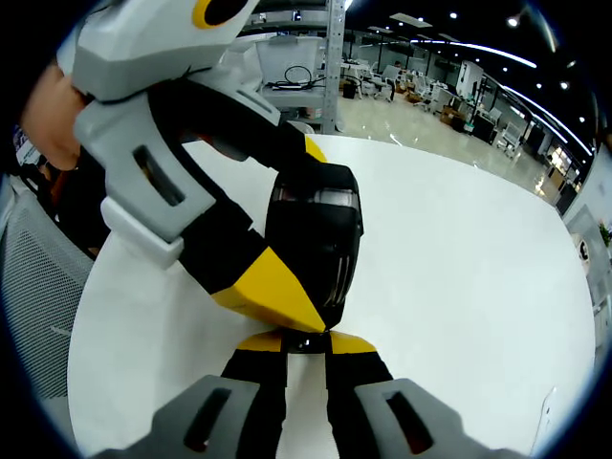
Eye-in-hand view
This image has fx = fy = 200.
The depth at pixel (458, 316) is 13.1 centimeters.
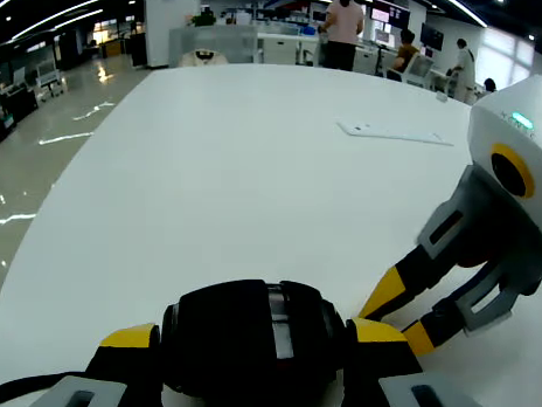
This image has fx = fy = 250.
The depth at pixel (140, 112) is 41.7 centimeters.
